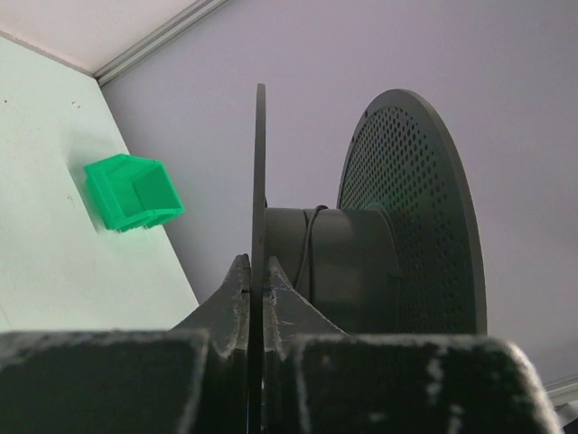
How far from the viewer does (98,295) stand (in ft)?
1.87

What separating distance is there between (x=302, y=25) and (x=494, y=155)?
0.48 metres

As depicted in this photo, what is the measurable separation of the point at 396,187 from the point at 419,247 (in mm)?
32

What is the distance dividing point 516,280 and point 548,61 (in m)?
0.43

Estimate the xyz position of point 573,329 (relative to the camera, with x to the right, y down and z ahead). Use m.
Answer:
(0.544, 0.216, 0.778)

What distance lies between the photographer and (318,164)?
2.785 feet

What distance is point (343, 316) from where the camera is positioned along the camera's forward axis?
0.540 feet

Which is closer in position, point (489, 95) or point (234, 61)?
point (489, 95)

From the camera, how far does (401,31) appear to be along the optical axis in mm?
814

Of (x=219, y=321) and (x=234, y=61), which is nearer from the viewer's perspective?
(x=219, y=321)

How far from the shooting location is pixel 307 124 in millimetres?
850

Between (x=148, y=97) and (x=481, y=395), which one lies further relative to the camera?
(x=148, y=97)

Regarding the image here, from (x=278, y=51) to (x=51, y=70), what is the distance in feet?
1.53

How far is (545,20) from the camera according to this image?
77.2 cm

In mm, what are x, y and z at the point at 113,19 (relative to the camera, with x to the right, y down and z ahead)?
(-365, -409, 776)

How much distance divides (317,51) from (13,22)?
1.905ft

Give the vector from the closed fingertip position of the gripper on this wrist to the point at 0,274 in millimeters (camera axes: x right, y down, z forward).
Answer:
(-330, 49, 286)

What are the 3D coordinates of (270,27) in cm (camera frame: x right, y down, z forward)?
(-4.3, -41.9, 85.7)

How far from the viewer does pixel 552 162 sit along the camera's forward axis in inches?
30.54

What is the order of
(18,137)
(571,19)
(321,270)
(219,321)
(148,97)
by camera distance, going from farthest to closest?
(148,97) > (571,19) > (18,137) > (321,270) > (219,321)

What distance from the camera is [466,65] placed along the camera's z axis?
796 mm

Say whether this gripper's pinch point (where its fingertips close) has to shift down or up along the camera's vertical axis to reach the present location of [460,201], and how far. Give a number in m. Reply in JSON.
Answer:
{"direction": "up", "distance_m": 0.024}

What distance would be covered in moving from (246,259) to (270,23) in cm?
84.4

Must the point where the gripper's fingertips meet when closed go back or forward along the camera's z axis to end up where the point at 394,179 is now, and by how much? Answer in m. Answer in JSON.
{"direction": "forward", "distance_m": 0.023}

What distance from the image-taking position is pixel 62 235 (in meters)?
0.55

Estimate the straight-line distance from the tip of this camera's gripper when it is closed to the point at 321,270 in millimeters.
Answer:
32

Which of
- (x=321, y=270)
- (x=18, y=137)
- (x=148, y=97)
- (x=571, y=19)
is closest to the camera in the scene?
(x=321, y=270)
